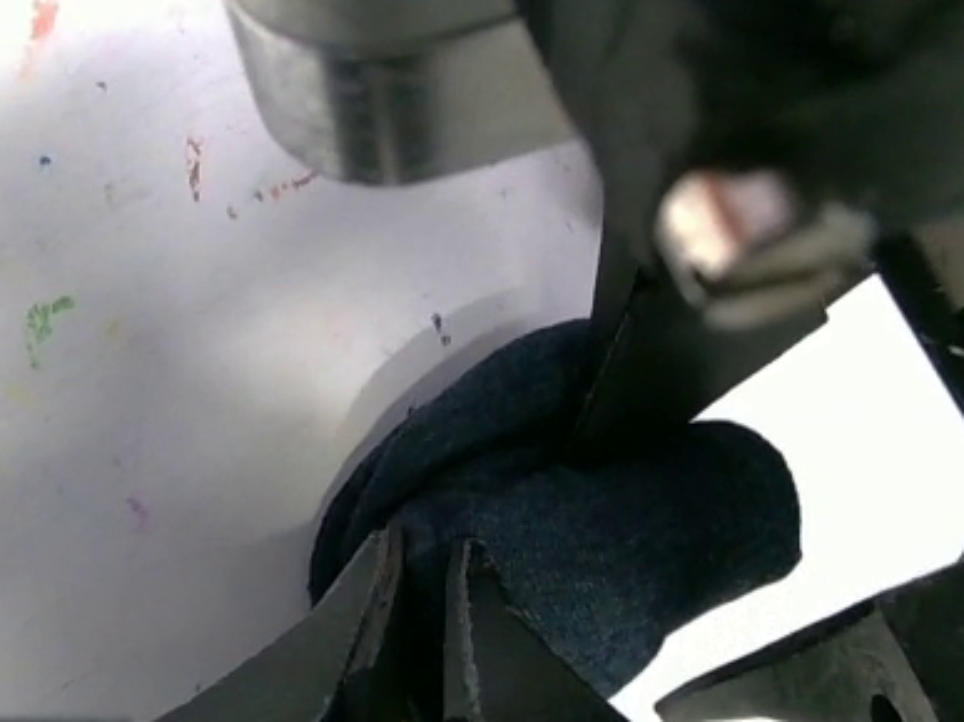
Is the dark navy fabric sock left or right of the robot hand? Right
